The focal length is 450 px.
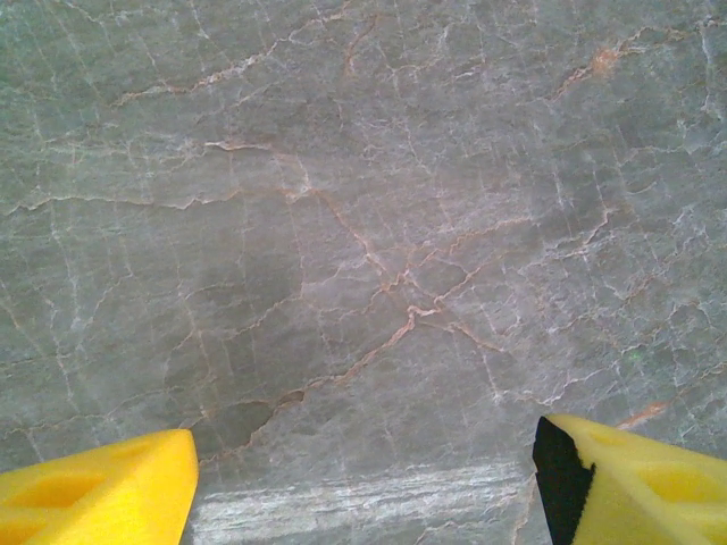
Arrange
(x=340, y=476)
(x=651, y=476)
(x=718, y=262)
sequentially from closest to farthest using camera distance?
(x=651, y=476)
(x=340, y=476)
(x=718, y=262)

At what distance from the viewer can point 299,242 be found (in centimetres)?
17.4

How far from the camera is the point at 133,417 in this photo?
159 mm

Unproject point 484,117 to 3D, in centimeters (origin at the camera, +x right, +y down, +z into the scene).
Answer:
(5.5, -6.8, 19.4)

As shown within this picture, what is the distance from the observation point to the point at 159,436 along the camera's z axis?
8.4cm

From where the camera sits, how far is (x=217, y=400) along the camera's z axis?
16.6cm

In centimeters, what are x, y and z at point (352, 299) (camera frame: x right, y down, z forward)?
(-0.2, 1.0, 17.9)

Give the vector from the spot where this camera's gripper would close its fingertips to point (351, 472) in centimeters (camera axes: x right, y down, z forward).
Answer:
(-0.4, 4.5, 8.4)

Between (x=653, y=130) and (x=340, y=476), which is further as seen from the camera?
(x=653, y=130)

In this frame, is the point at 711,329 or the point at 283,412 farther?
the point at 711,329

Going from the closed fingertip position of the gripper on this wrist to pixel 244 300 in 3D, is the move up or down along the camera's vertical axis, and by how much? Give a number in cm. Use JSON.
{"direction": "up", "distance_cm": 2.5}

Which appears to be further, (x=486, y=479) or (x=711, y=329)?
(x=711, y=329)

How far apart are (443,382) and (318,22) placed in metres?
0.155

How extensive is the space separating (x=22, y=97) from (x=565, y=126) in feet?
0.711

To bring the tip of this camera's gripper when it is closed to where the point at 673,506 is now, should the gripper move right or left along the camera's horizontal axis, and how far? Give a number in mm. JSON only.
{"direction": "right", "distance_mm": 40}

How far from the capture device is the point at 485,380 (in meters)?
0.191

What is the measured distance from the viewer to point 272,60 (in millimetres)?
173

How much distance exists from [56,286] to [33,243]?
0.65 inches

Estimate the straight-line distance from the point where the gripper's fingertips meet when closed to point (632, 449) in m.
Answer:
0.049

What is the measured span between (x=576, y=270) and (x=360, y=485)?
0.133 m

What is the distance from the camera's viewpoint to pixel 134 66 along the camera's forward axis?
0.162 meters

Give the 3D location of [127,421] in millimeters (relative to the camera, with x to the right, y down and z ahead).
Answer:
(-82, 53, 159)

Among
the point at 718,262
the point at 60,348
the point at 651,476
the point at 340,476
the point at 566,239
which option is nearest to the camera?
the point at 651,476

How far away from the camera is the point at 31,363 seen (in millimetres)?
152

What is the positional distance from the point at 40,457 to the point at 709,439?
29.1 centimetres

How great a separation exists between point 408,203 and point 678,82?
0.156m

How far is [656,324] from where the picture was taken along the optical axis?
0.213 m
